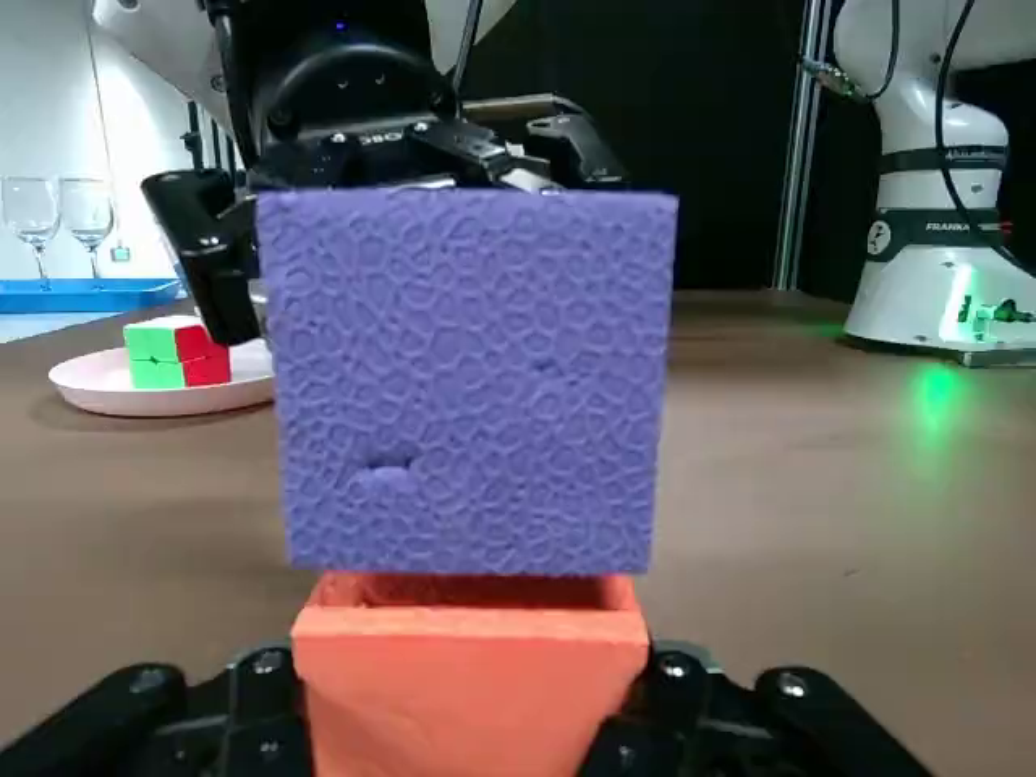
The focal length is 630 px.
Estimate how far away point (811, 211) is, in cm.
128.0
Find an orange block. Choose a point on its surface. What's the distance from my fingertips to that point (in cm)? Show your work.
Where the fingertips would meet: pixel (487, 601), depth ≈ 15.6 cm
Orange block: pixel (433, 675), depth ≈ 10.0 cm
Ahead = object depth − fingertip depth = 10.0 − 15.6 = -5.6 cm
Right of the fingertips ≈ -0.6 cm
Down from the fingertips ≈ -0.6 cm
Distance = √(ahead² + right² + down²) = √((-5.6)² + (-0.6)² + (-0.6)²) = 5.7 cm
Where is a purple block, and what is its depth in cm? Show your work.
Location: (470, 339)
Edges: (278, 377), (663, 386)
Span in the image = √((663 − 278)² + (386 − 377)²) = 385 px
Physical span ≈ 5.5 cm
Distance from the camera = focal length × physical span ÷ span in the image = 630 × 5.5 ÷ 385 = 9.0 cm
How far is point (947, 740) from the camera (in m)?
0.163
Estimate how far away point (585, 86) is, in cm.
123.2
